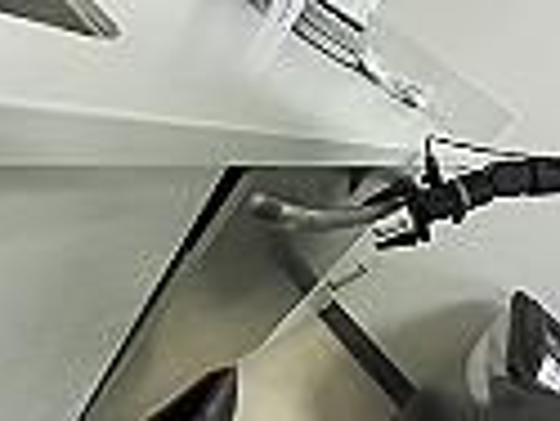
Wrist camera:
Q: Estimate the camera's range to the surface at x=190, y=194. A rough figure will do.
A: About 0.4 m from the camera.
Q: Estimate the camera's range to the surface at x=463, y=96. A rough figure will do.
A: About 1.3 m from the camera.
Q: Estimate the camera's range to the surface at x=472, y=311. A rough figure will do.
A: About 1.4 m from the camera.
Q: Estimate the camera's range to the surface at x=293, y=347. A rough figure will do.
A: About 1.5 m from the camera.
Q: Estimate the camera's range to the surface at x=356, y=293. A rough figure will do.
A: About 1.6 m from the camera.
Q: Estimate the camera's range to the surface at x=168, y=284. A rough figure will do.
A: About 0.5 m from the camera.
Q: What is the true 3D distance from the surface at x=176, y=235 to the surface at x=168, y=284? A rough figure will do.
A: It's about 0.1 m.
